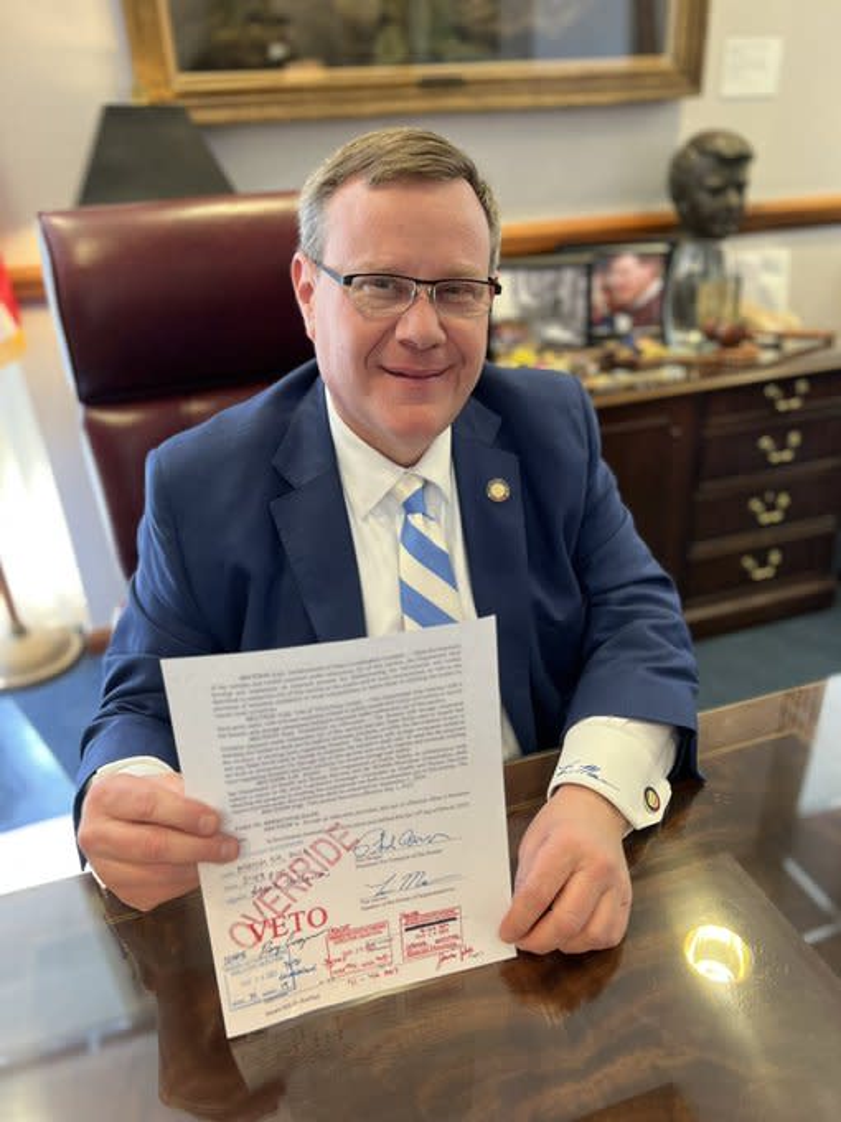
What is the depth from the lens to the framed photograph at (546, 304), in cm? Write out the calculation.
Edges: (534, 260), (534, 359)
Actual size across the view ≈ 27.8 cm
Size in the image = 359 - 260 = 99 px
Focal length ≈ 810 px
Depth = focal length · actual size / size in the image = 810 · 27.8 / 99 = 227.5 cm
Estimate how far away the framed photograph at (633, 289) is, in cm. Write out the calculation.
Edges: (628, 248), (628, 340)
Actual size across the view ≈ 26.6 cm
Size in the image = 340 - 248 = 92 px
Depth = focal length · actual size / size in the image = 810 · 26.6 / 92 = 234.2 cm
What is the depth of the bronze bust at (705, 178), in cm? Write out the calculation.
Edges: (710, 129), (710, 240)
Actual size across the view ≈ 31.0 cm
Size in the image = 240 - 129 = 111 px
Depth = focal length · actual size / size in the image = 810 · 31.0 / 111 = 226.2 cm
